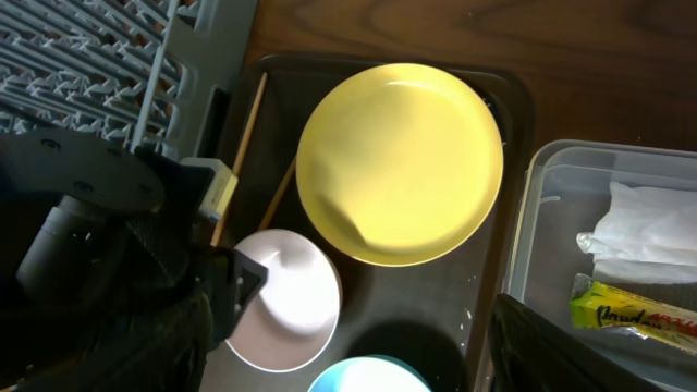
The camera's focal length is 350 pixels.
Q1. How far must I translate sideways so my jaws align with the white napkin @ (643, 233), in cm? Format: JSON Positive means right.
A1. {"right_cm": 21.0}

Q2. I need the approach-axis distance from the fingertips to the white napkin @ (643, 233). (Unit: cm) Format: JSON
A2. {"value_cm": 14.4}

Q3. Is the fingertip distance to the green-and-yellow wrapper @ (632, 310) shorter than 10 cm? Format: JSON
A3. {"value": false}

